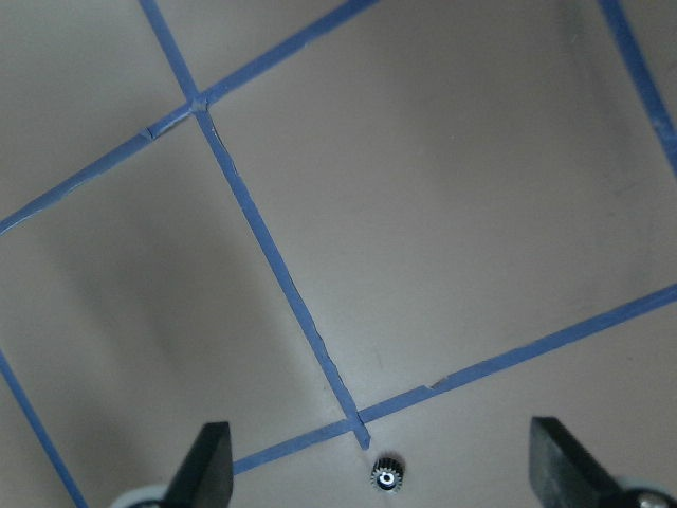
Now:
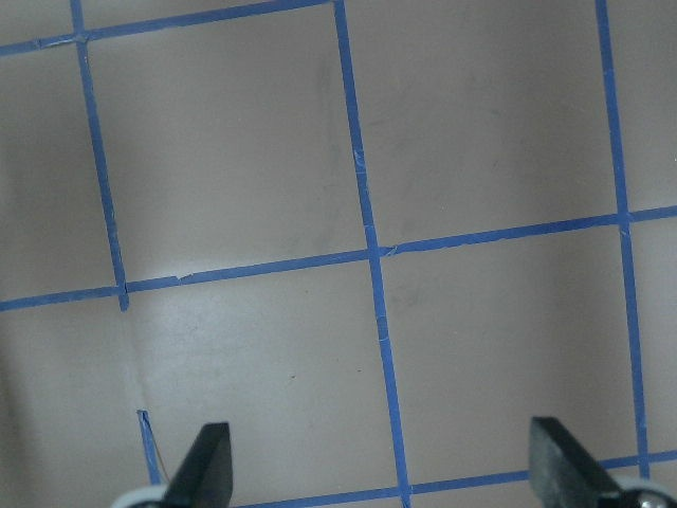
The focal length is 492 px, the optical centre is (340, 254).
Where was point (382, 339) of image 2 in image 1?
out of view
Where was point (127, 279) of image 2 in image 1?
[359, 407]
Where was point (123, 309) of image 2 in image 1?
[364, 446]
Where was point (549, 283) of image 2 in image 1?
out of view
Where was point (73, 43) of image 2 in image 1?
[191, 117]
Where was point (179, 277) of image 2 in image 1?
[429, 386]
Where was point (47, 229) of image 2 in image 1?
[236, 368]
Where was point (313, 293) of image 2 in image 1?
[640, 358]
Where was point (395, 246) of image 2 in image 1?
out of view
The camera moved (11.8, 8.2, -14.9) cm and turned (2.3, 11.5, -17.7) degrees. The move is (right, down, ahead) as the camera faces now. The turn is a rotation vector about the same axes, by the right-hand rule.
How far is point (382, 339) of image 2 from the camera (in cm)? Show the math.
Same point in image 1: out of view, so can't triangulate
Depth ≈ 47.8 cm
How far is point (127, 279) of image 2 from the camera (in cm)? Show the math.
Same point in image 1: (359, 407)
Lens distortion: small
With the camera's turn undone = (359, 407) rotated by (-2.3, -11.5, 17.7) degrees = (208, 415)
Disparity in y = 415 - 279 = 136 px
Pixels from centre = 415 - 254 = 161 px
Depth = (focal length × move down - pixels from centre × move ahead) / disparity = (492 × 8.2 - 161 × (-14.9)) / 136 = (4034.4 - (-2398.9)) / 136 = 6433.3 / 136 = 47.3 cm
